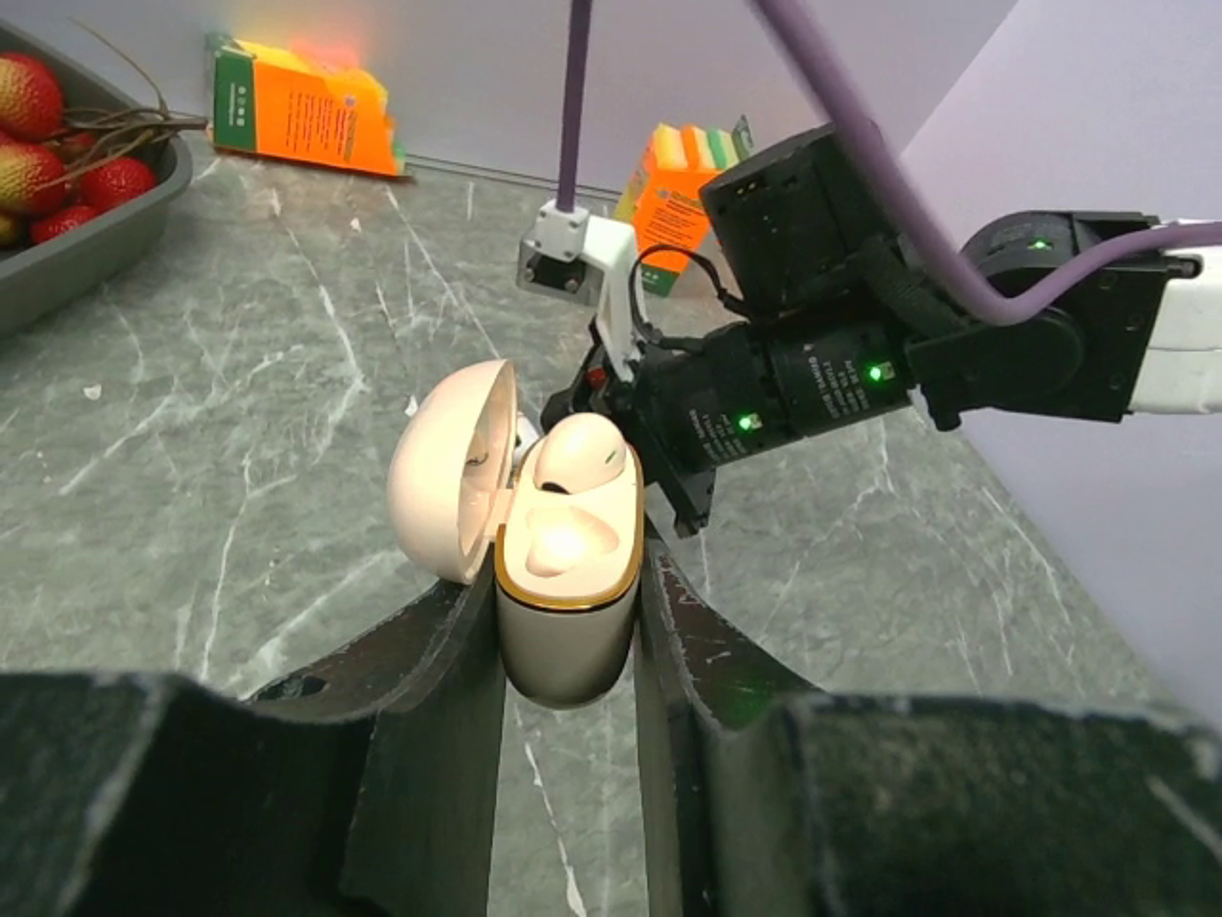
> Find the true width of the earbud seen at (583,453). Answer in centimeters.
1.5 centimeters or so.
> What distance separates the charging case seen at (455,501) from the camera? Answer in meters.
Close to 0.104 meters.
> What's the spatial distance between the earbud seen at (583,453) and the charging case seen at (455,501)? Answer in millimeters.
Somewhere around 31 millimeters.
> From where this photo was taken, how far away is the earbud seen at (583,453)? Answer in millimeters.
Estimated at 129 millimeters.
